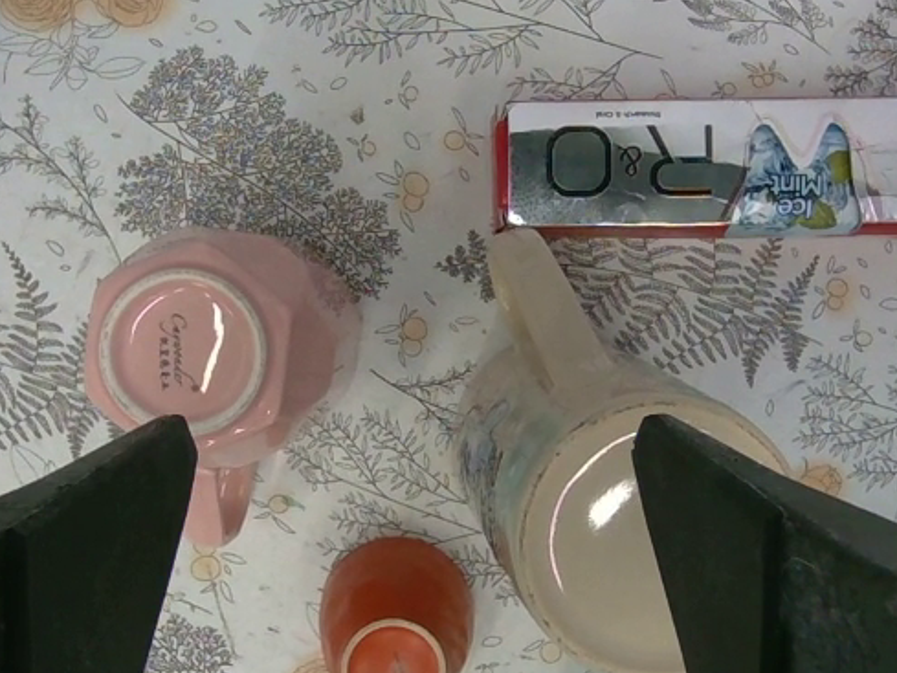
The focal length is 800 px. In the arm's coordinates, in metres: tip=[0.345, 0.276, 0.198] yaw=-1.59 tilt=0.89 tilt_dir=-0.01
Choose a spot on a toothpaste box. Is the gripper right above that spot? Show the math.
Toothpaste box: pixel (754, 165)
Where the gripper would land: (427, 386)
Error right in the picture ≈ 0.121 m
Error up in the picture ≈ 0.081 m
Picture right, in the arm's axes = (cos(yaw), sin(yaw)) = (cos(-1.59), sin(-1.59)) = (-0.019, -1.000)
Picture up, in the arm's axes = (-sin(yaw), cos(yaw)) = (1.000, -0.019)
Move = error right × picture right + error up × picture up = 0.121 × (-0.019, -1.000) + 0.081 × (1.000, -0.019) = (0.079, -0.123) m
Target = tip + move = (0.345, 0.276) + (0.079, -0.123) = (0.424, 0.153) m
Length of the move = √(0.079² + (-0.123)²) = 0.146 m
Lined up (within 0.02 m)? 0.146 ≥ 0.02, so no
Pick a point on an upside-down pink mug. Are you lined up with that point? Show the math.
Upside-down pink mug: pixel (200, 354)
Where the gripper would land: (427, 386)
Error right in the picture ≈ -0.062 m
Error up in the picture ≈ 0.015 m
Picture right, in the arm's axes = (cos(yaw), sin(yaw)) = (cos(-1.59), sin(-1.59)) = (-0.019, -1.000)
Picture up, in the arm's axes = (-sin(yaw), cos(yaw)) = (1.000, -0.019)
Move = error right × picture right + error up × picture up = -0.062 × (-0.019, -1.000) + 0.015 × (1.000, -0.019) = (0.016, 0.062) m
Target = tip + move = (0.345, 0.276) + (0.016, 0.062) = (0.361, 0.338) m
Length of the move = √(0.016² + 0.062²) = 0.064 m
Lined up (within 0.02 m)? 0.064 ≥ 0.02, so no
